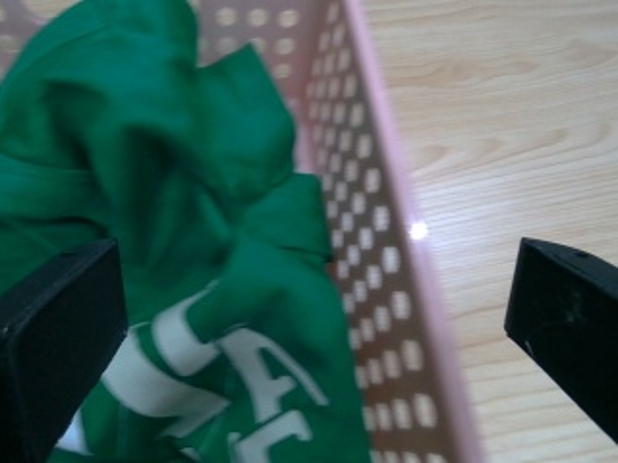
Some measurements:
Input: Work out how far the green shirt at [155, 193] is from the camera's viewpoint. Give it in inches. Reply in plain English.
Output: From the viewpoint of this photo, the green shirt at [155, 193] is 5.9 in away.
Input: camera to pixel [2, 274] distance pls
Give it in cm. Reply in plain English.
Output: Pixel [2, 274] is at a depth of 14.5 cm.
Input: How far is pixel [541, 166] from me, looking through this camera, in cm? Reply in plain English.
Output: From the lens, pixel [541, 166] is about 26.1 cm away.
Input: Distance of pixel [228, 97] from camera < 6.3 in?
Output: No
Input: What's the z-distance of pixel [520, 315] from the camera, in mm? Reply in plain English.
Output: The camera is separated from pixel [520, 315] by 91 mm.
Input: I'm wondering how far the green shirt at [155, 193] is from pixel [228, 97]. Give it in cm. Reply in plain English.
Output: The real-world distance between pixel [228, 97] and the green shirt at [155, 193] is approximately 8.1 cm.
